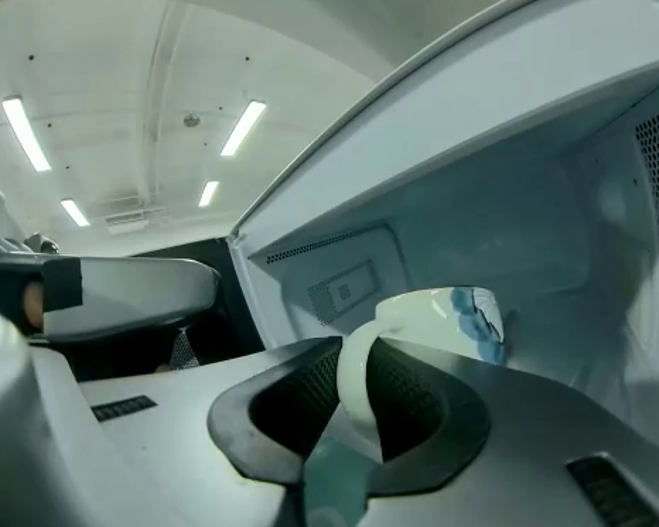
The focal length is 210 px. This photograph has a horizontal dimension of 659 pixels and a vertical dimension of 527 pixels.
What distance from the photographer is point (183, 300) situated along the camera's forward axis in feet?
0.272

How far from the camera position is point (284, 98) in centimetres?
266.9

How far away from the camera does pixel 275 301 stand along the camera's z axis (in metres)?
0.215

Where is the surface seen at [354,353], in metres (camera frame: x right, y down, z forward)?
(0.011, 0.044, 0.100)

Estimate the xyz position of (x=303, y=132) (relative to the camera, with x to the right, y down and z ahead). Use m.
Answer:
(-0.558, -2.449, 3.586)

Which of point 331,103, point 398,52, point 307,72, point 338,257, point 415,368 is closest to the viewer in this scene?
point 415,368

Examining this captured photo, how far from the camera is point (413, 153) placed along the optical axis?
0.060m

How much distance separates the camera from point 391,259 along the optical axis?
362 mm

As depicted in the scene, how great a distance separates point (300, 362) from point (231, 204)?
217.61 inches

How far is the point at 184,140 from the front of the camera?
2.789 meters

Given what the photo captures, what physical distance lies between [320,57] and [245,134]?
145.4cm

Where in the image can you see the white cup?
[456,318]

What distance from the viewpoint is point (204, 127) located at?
8.891ft

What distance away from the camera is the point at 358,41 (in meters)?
0.884

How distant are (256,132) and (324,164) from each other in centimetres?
402.2

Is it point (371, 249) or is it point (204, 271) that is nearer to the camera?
point (204, 271)

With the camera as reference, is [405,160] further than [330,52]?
No
